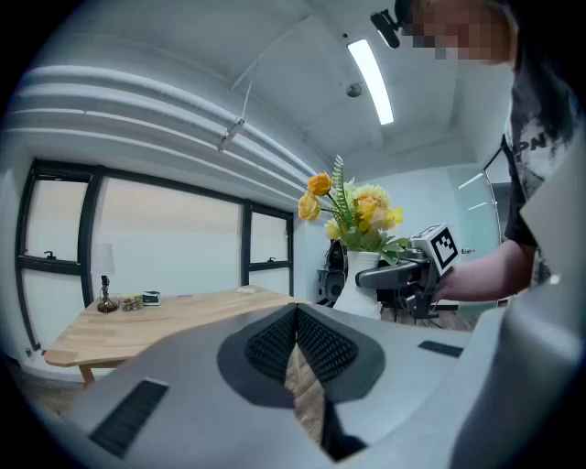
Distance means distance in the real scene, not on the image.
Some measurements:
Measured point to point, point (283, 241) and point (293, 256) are 0.31 meters apart.
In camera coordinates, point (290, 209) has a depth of 2.20 meters.
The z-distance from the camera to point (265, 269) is 1.90 meters.
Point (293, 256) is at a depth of 2.33 meters.
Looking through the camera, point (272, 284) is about 1.99 meters away.
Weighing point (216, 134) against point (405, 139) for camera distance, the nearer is point (216, 134).
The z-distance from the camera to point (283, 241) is 2.26 meters.
